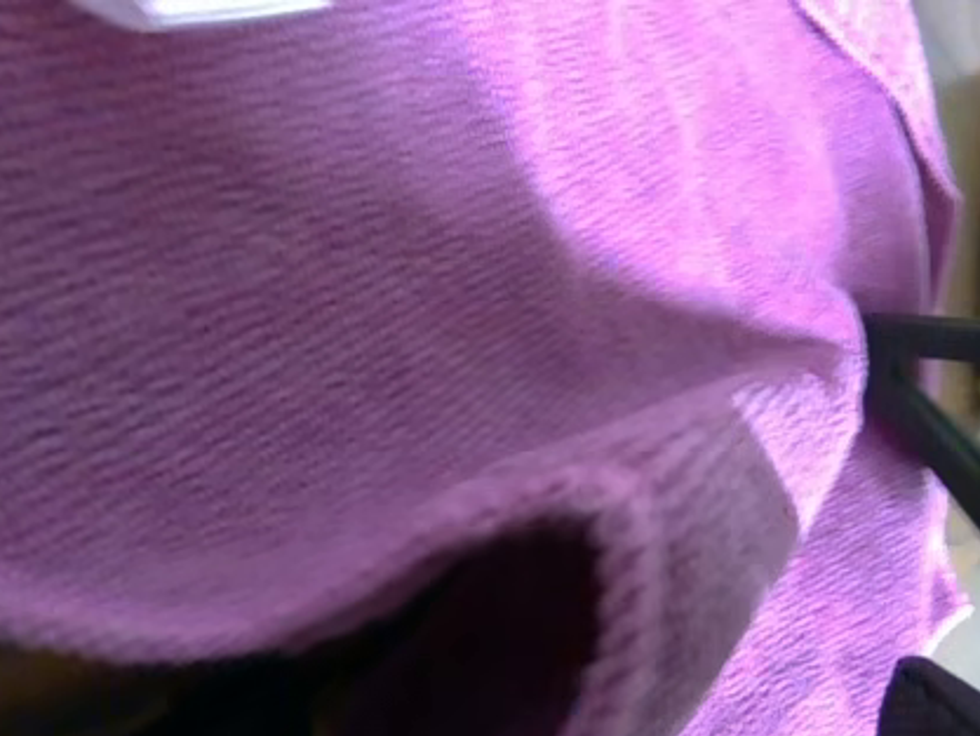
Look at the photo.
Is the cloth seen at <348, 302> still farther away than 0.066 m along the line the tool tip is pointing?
nope
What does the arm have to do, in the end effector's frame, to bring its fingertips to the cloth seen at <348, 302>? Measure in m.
0.031 m left, 0.042 m up, 0.030 m forward
